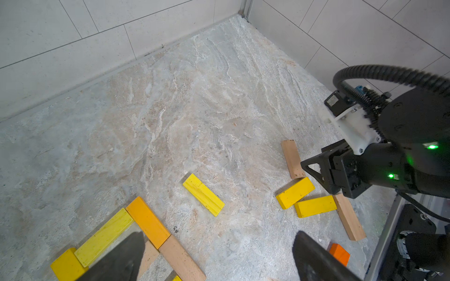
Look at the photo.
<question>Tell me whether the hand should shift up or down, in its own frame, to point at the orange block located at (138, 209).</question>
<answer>down</answer>
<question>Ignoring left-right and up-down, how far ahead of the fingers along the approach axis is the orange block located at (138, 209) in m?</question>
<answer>approximately 0.142 metres</answer>
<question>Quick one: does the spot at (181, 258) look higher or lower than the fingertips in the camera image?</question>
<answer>lower</answer>
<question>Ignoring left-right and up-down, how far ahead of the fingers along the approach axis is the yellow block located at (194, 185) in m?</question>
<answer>approximately 0.184 metres</answer>
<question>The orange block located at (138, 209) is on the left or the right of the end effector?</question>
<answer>left</answer>
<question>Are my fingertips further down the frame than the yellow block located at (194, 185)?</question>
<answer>yes</answer>
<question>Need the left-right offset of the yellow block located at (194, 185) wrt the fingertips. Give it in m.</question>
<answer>left 0.047 metres</answer>
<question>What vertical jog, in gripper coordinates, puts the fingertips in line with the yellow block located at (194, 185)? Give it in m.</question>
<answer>down 0.117 metres</answer>
